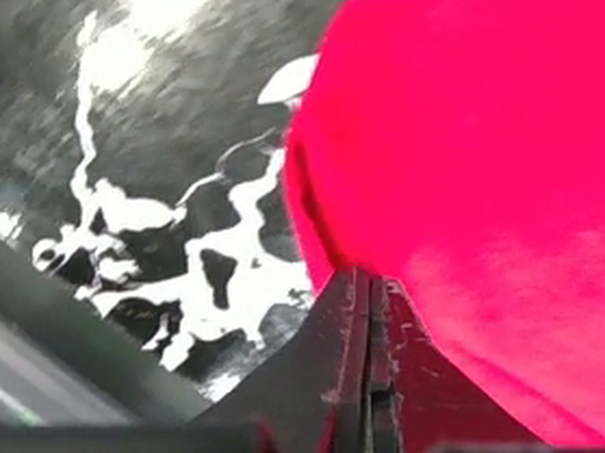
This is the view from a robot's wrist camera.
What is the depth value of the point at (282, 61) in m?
0.185 m
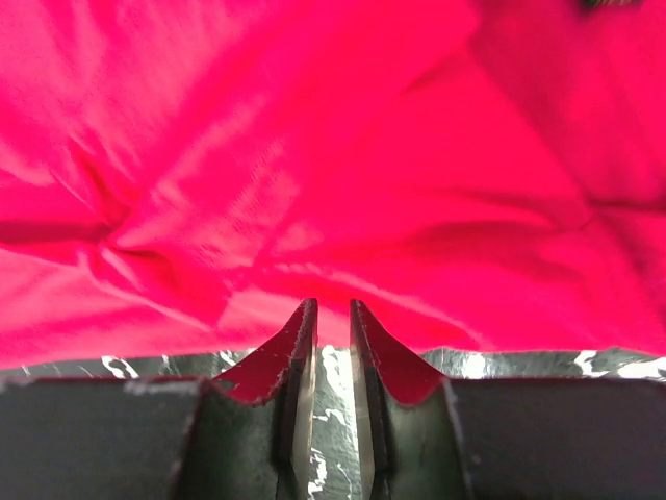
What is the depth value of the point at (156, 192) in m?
0.187 m
